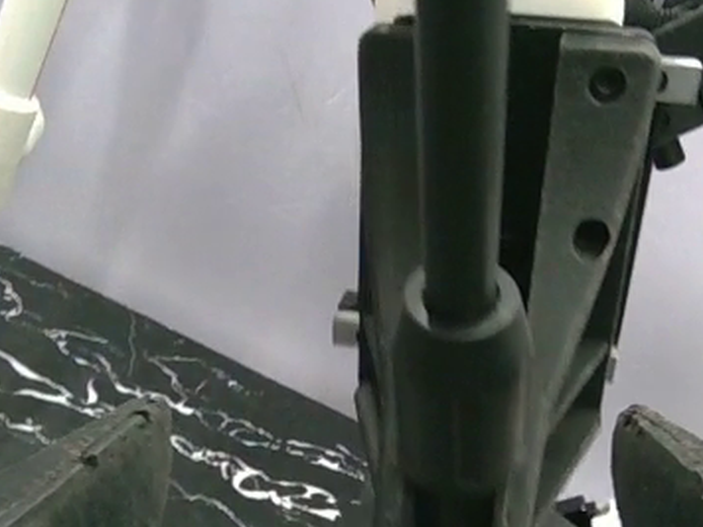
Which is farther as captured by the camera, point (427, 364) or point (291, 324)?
point (291, 324)

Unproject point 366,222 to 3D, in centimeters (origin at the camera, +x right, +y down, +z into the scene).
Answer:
(0.4, -0.9, 19.5)

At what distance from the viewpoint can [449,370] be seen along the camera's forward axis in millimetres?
134

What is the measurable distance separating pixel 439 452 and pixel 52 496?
0.225 ft

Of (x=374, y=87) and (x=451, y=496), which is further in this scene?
(x=374, y=87)

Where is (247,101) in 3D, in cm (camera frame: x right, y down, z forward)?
(-6.9, -10.9, 59.4)

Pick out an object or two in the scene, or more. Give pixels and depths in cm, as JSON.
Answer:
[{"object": "black microphone stand", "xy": [461, 330], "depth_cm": 13.1}]

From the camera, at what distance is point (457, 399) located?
13.7 centimetres

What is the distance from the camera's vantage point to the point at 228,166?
0.61 metres

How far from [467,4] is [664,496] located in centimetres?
6.9

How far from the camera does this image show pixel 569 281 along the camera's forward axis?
0.589 feet

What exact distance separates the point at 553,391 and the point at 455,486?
37 millimetres

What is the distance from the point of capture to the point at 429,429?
0.469 ft

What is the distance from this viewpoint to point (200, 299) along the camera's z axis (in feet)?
2.15

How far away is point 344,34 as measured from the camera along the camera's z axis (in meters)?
0.56

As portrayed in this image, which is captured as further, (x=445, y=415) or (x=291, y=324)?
(x=291, y=324)

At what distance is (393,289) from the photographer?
18.9 cm

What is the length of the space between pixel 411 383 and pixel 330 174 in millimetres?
472
